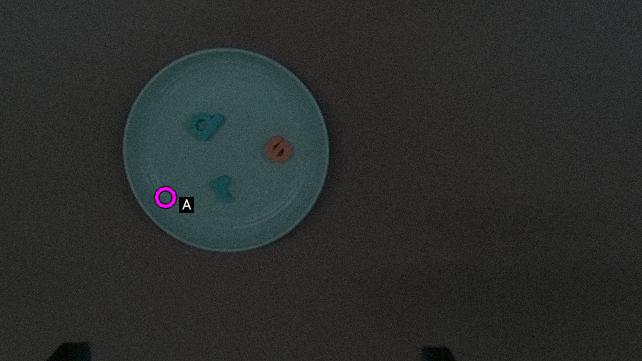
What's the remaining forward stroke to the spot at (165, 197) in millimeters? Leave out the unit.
395
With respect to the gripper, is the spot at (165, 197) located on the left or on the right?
left
